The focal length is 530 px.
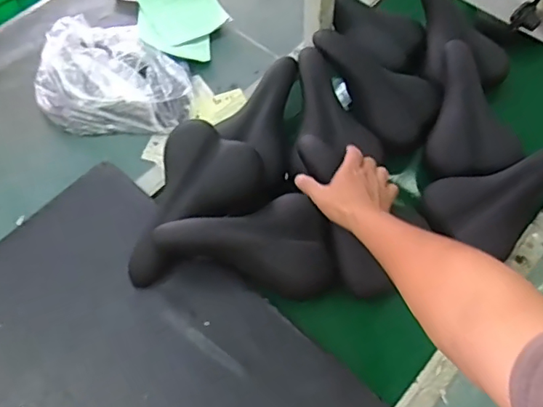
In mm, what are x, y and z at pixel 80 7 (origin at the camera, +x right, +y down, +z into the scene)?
(-413, -425, 1168)

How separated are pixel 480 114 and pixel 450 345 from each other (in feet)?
1.757

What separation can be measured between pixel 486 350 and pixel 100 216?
25.27 inches

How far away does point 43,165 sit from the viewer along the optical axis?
3.072ft

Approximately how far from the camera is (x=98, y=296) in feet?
2.613

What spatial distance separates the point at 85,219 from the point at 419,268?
0.568 metres

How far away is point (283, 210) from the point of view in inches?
31.58

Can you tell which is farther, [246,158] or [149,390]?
[246,158]

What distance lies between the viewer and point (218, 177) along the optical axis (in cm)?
79.7

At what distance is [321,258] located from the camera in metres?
0.781

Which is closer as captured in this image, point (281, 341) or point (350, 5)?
point (281, 341)

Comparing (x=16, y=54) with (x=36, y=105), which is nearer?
(x=36, y=105)

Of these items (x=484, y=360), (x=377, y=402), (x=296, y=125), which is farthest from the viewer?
(x=296, y=125)

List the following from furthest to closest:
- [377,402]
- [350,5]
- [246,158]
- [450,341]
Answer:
[350,5] → [246,158] → [377,402] → [450,341]

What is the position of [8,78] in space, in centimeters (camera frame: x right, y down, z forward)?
(-52.3, -24.9, 108.0)

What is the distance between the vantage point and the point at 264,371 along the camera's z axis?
2.401ft

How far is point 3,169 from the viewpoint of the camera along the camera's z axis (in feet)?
3.071

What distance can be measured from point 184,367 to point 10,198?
0.431 m

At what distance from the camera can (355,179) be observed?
2.406 ft

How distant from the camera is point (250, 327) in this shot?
2.500 ft

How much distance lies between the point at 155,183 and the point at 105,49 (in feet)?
0.928

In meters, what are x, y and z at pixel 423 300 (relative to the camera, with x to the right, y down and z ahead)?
(0.146, 0.093, 0.502)

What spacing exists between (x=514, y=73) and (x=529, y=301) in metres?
0.652
